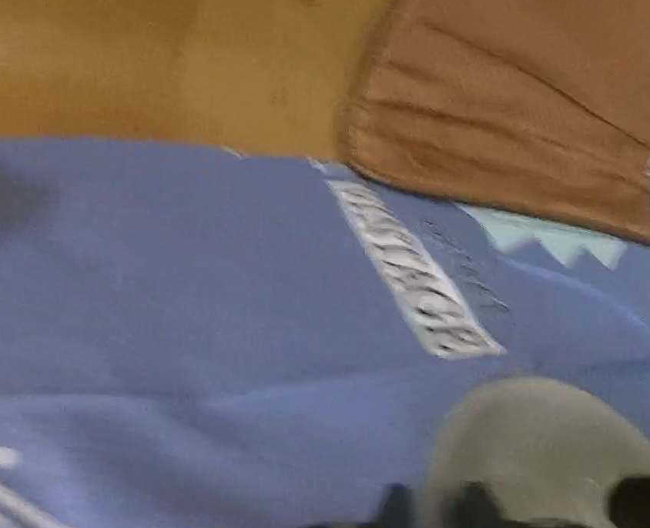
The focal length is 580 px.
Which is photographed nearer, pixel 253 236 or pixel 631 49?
pixel 253 236

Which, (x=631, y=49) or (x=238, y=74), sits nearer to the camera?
(x=238, y=74)

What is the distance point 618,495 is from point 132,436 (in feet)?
0.51

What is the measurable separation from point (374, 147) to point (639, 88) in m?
0.29

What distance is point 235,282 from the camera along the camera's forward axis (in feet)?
0.83

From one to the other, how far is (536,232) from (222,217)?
230mm

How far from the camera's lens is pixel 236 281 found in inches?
10.01

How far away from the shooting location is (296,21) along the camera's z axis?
0.41 meters

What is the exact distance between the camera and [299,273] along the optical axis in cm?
27.2

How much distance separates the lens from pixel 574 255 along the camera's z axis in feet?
1.28

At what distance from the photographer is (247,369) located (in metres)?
0.21

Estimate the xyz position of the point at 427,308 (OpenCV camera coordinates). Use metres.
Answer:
(0.049, 0.021, 0.273)

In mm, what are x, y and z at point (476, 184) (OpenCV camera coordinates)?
(117, -65, 439)

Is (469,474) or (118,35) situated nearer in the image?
(469,474)

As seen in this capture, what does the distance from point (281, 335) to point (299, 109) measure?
258 millimetres

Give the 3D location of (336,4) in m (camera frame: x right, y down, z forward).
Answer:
(0.001, -0.201, 0.412)

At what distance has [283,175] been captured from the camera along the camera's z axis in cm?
36.3

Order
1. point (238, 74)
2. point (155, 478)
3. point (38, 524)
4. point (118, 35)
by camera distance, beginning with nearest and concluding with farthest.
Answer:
point (38, 524) < point (155, 478) < point (118, 35) < point (238, 74)

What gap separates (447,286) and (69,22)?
1.062ft

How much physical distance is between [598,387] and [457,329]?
74mm

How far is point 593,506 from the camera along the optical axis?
5.98 inches

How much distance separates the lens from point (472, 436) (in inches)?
5.60

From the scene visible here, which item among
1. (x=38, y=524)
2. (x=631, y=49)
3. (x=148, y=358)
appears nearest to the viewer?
(x=38, y=524)
